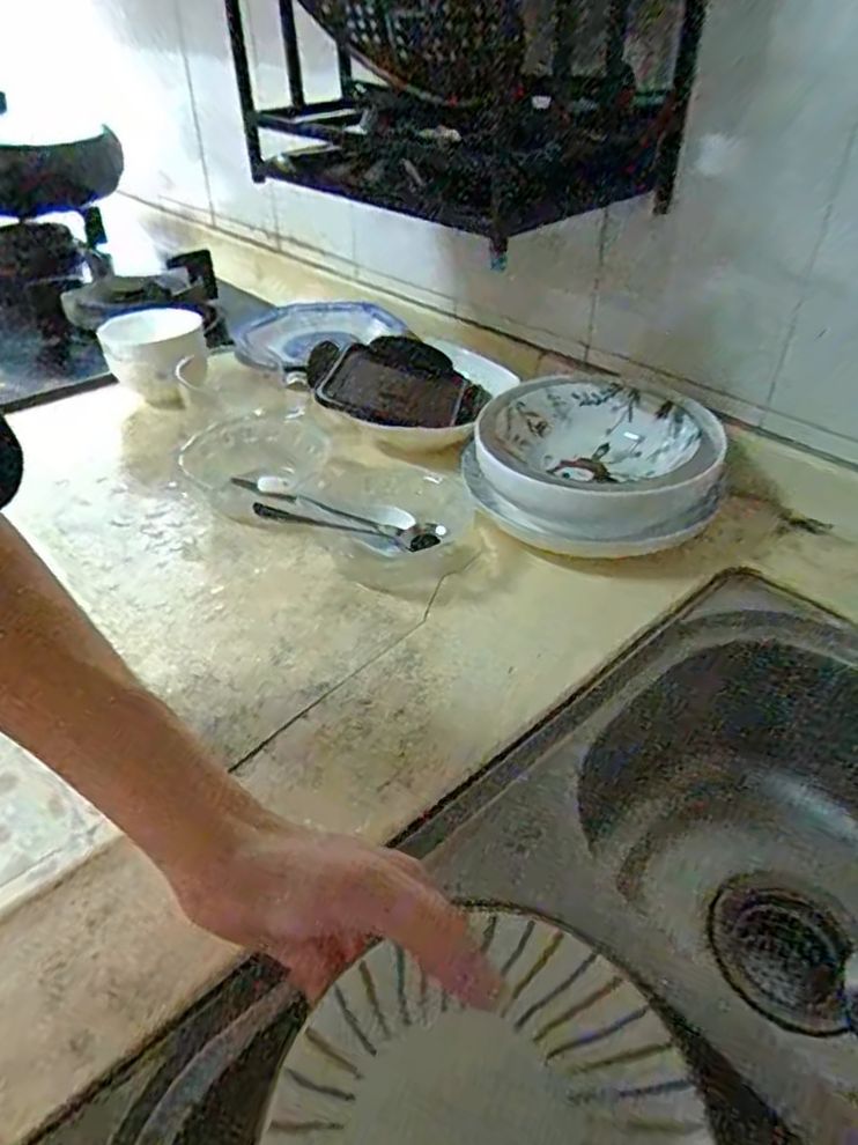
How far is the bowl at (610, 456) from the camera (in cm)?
63.0
